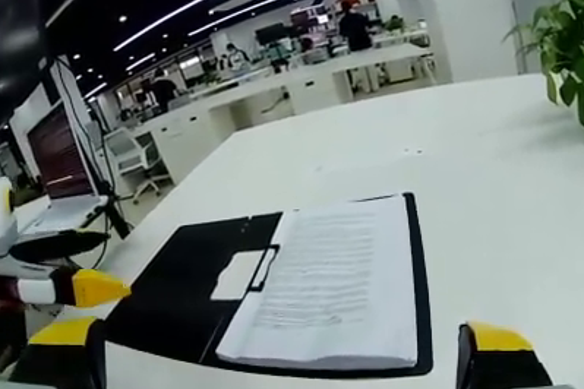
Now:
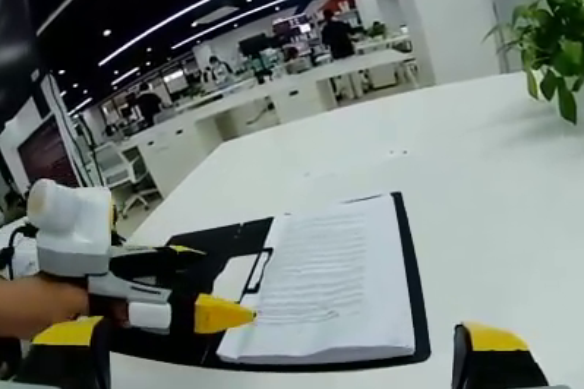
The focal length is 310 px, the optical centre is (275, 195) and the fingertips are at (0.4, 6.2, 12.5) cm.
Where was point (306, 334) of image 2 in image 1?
[307, 338]
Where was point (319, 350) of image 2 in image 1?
[320, 356]
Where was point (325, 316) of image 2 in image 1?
[328, 321]
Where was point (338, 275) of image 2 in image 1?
[344, 278]
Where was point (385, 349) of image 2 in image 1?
[387, 359]
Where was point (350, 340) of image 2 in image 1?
[352, 347]
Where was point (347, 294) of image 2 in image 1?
[351, 299]
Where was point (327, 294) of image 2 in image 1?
[330, 298]
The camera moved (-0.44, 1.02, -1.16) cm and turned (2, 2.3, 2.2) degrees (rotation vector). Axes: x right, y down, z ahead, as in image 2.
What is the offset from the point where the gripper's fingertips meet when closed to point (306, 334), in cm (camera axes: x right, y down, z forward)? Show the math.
Same point in image 1: (307, 338)
Lens distortion: significant, but it mostly cancels in the depth
With the camera's turn undone = (307, 338) rotated by (-2, -2.3, -2.2) degrees = (301, 350)
Parallax in y = 350 - 334 = 16 px
Pixels from centre = 350 - 195 = 155 px
Depth = (focal length × move down - pixels from centre × move ahead) / parallax = (310 × 1.02 - 155 × (-1.16)) / 16 = (316.2 - (-179.8)) / 16 = 496 / 16 = 31.0 cm
Right of the camera ≈ 3.4 cm
Down from the camera ≈ 15.1 cm
Offset = (right, down, depth) - fingertips = (3.4, 15.1, 31.0) - (0.4, 6.2, 12.5) = (3.0, 8.9, 18.5) cm
Between the fingers? no
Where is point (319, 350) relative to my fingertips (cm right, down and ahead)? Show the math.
Same point in image 1: (320, 356)
Lens distortion: too large to triangulate
Estimated depth ≈ 27.7 cm
Right of the camera ≈ 4.4 cm
Down from the camera ≈ 15.4 cm
Offset = (right, down, depth) - fingertips = (4.4, 15.4, 27.7) - (0.4, 6.2, 12.5) = (4.0, 9.2, 15.2) cm
Between the fingers? no
